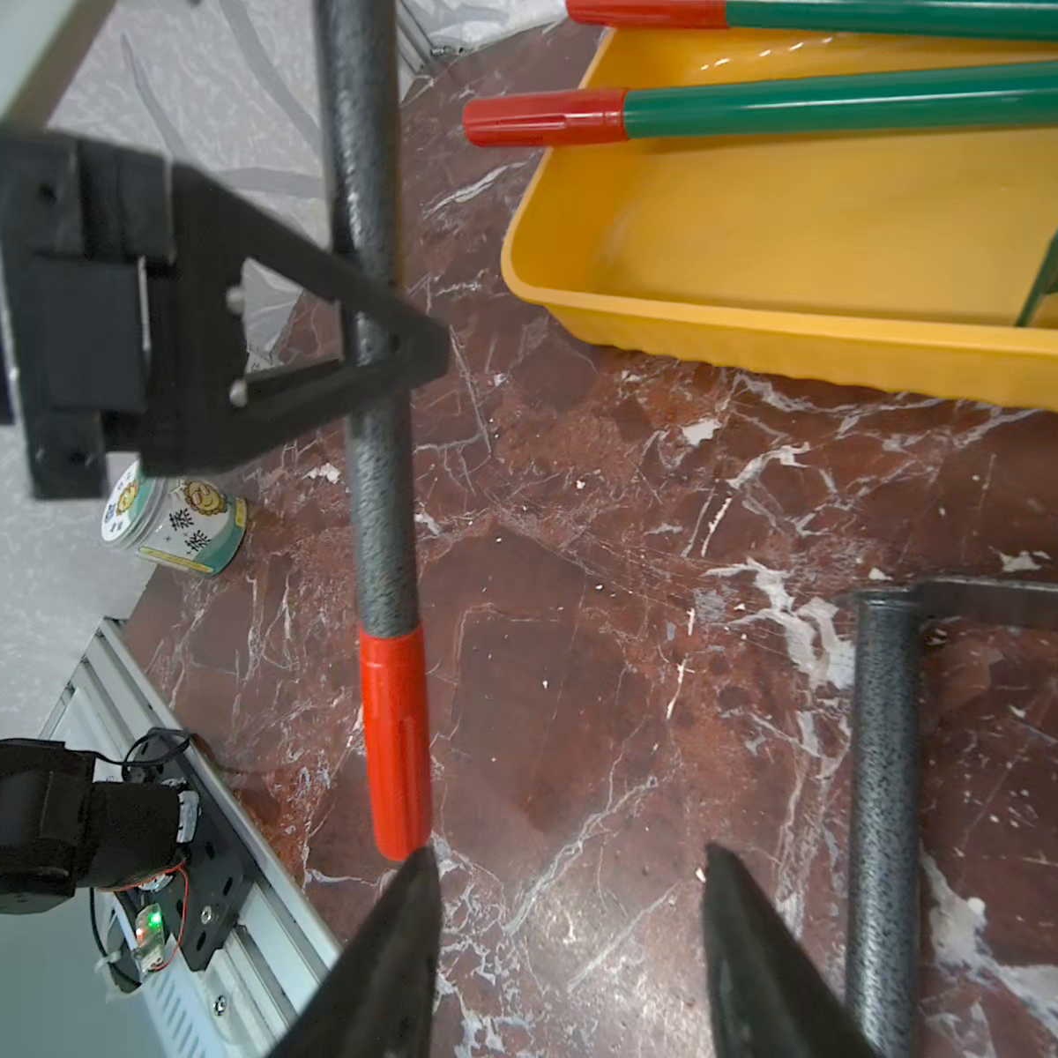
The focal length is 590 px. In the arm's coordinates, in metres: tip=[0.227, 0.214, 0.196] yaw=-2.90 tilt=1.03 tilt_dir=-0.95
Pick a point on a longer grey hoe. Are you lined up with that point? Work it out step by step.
Longer grey hoe: at (879, 780)
Spot straight below the gripper: (818, 857)
Gap right in the image ~ 0.030 m
Gap up in the image ~ 0.025 m
Image right, in the arm's axes = (cos(yaw), sin(yaw)) = (cos(-2.90), sin(-2.90)) = (-0.971, -0.239)
Image up, in the arm's axes = (-sin(yaw), cos(yaw)) = (0.239, -0.971)
Move = gap right * image right + gap up * image up = 0.030 * (-0.971, -0.239) + 0.025 * (0.239, -0.971) = (-0.023, -0.031) m
Target = tip + move = (0.227, 0.214) + (-0.023, -0.031) = (0.204, 0.183) m
Distance to move = sqrt((-0.023)**2 + (-0.031)**2) = 0.039 m
Lined up (within 0.02 m)? 0.039 >= 0.02, so no
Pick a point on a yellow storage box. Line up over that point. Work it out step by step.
Yellow storage box: at (793, 344)
Spot straight below the gripper: (818, 857)
Gap right in the image ~ 0.033 m (measured parallel to the ground, though from here the point appears left of the landing spot)
Gap up in the image ~ 0.190 m
Image right, in the arm's axes = (cos(yaw), sin(yaw)) = (cos(-2.90), sin(-2.90)) = (-0.971, -0.239)
Image up, in the arm's axes = (-sin(yaw), cos(yaw)) = (0.239, -0.971)
Move = gap right * image right + gap up * image up = 0.033 * (-0.971, -0.239) + 0.190 * (0.239, -0.971) = (0.013, -0.192) m
Target = tip + move = (0.227, 0.214) + (0.013, -0.192) = (0.240, 0.022) m
Distance to move = sqrt(0.013**2 + (-0.192)**2) = 0.192 m
Lined up before the move (within 0.02 m)? 0.192 >= 0.02, so no
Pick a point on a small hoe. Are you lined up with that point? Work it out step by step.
Small hoe: at (380, 514)
Spot straight below the gripper: (818, 857)
Gap right in the image ~ -0.094 m
Gap up in the image ~ 0.098 m
Image right, in the arm's axes = (cos(yaw), sin(yaw)) = (cos(-2.90), sin(-2.90)) = (-0.971, -0.239)
Image up, in the arm's axes = (-sin(yaw), cos(yaw)) = (0.239, -0.971)
Move = gap right * image right + gap up * image up = -0.094 * (-0.971, -0.239) + 0.098 * (0.239, -0.971) = (0.115, -0.073) m
Target = tip + move = (0.227, 0.214) + (0.115, -0.073) = (0.342, 0.141) m
Distance to move = sqrt(0.115**2 + (-0.073)**2) = 0.136 m
Lined up (within 0.02 m)? 0.136 >= 0.02, so no
